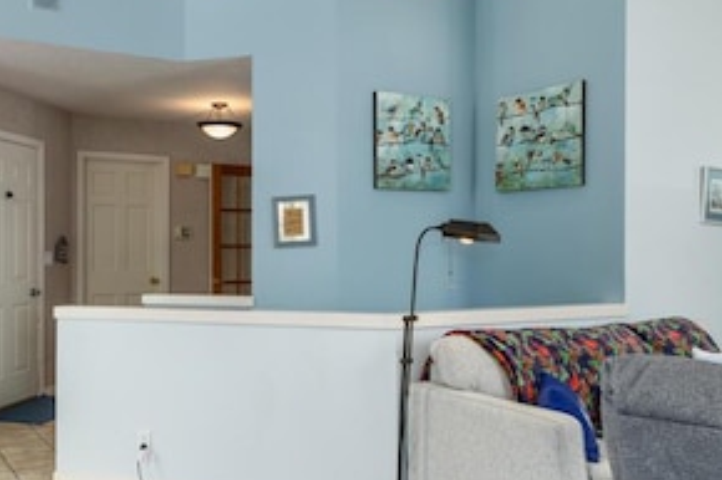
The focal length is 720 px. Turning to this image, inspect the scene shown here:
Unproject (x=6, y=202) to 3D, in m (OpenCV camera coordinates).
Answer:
(-2.76, -0.30, 5.15)

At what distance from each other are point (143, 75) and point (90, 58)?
51cm

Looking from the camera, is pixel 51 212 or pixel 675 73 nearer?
pixel 675 73

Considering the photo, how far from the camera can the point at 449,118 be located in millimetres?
4735

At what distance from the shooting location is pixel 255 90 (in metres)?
4.36

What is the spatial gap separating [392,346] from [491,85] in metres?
2.15

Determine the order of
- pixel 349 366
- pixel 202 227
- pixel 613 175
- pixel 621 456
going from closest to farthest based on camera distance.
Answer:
1. pixel 621 456
2. pixel 349 366
3. pixel 613 175
4. pixel 202 227

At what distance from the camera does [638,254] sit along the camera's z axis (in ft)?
13.6

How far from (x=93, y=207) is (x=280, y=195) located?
269 centimetres

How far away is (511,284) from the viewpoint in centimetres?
459

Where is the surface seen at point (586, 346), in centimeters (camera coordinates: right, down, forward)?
(97, 49, 349)

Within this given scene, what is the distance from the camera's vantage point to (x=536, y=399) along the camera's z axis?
3048 mm

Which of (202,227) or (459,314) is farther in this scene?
(202,227)

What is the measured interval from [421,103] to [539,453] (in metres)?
2.49

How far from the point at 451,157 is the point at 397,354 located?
1810mm

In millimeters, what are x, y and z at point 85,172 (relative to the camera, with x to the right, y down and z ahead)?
(-2491, -611, 6130)

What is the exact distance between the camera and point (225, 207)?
22.9ft

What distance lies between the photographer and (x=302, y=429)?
3314 millimetres

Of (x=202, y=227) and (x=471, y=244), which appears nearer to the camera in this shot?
(x=471, y=244)

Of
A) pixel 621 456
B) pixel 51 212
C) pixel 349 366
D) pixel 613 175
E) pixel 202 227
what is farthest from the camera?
pixel 202 227

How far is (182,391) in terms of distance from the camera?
11.1 ft

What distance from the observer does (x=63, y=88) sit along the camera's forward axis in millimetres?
4999

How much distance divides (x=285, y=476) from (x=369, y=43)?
8.35ft
